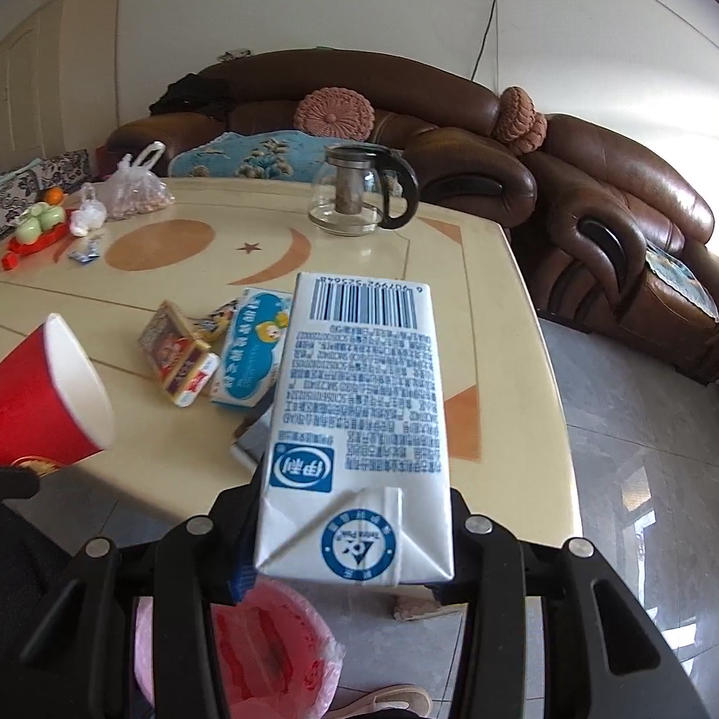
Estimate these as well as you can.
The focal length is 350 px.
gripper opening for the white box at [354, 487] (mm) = 38
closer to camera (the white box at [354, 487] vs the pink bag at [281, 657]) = white box
